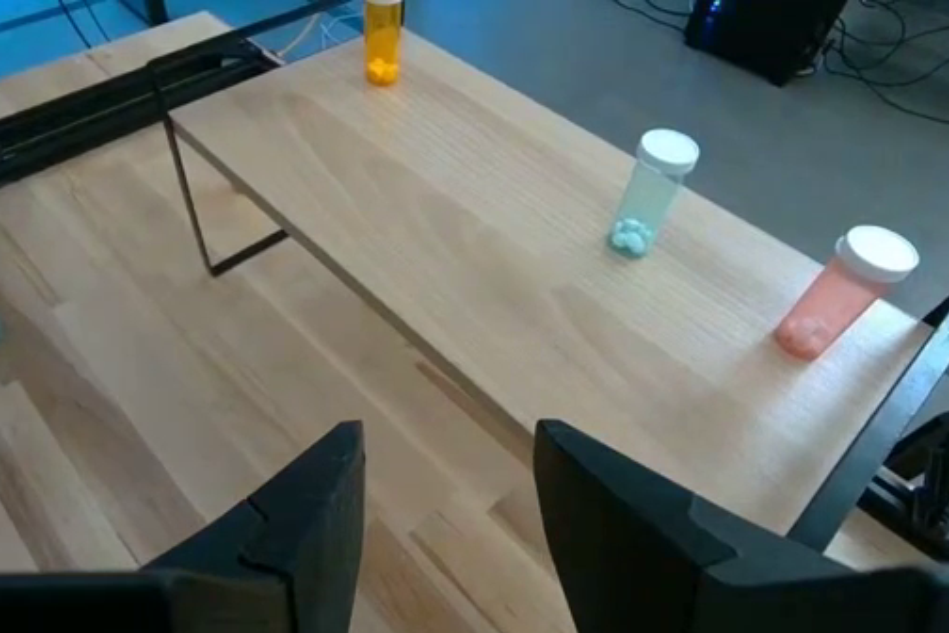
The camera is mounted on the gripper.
Q1. how much left or right till im lined up with the pink bottle located at (872, 262)
[centimetres] Return JSON. Positive means right.
A1. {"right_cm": 17.6}

Q2. find the forward offset of the pink bottle located at (872, 262) from the fingertips along the gripper's pointing direction
[centimetres] Return JSON.
A2. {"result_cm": 14.1}

